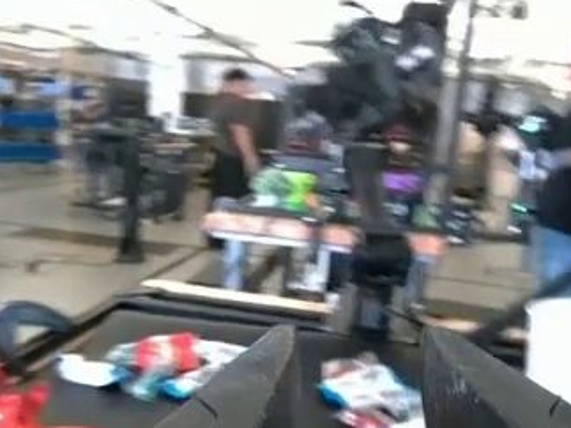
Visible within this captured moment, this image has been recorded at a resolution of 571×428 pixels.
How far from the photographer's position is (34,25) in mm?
5631

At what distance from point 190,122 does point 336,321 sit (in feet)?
16.734

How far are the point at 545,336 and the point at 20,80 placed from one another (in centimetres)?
607.4

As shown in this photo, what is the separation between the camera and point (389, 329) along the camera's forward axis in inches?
30.58

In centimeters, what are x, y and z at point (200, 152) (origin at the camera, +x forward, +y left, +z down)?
(577.1, 83.0, -59.3)

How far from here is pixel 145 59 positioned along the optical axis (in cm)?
564.3

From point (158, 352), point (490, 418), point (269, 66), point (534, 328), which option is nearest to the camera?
point (490, 418)

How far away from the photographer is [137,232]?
4.973 m

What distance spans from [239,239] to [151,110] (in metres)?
4.128

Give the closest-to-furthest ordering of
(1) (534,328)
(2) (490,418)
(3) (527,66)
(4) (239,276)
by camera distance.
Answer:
1. (2) (490,418)
2. (1) (534,328)
3. (4) (239,276)
4. (3) (527,66)

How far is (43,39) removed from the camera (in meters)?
5.679

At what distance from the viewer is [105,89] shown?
18.802 ft

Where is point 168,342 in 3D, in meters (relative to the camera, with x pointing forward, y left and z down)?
(0.684, 0.139, 0.154)

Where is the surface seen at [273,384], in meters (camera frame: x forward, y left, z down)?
(0.076, 0.002, 0.023)

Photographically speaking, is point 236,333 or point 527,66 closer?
point 236,333

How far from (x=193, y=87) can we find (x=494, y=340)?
17.061 feet

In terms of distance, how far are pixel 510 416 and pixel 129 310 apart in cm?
82.1

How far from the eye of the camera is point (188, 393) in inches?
23.23

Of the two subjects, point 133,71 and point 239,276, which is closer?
point 239,276

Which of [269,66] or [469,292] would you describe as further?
[269,66]

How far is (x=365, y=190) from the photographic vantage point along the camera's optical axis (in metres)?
0.795

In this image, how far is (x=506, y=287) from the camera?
4.369m

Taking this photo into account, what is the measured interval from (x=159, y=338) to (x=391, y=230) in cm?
33.1
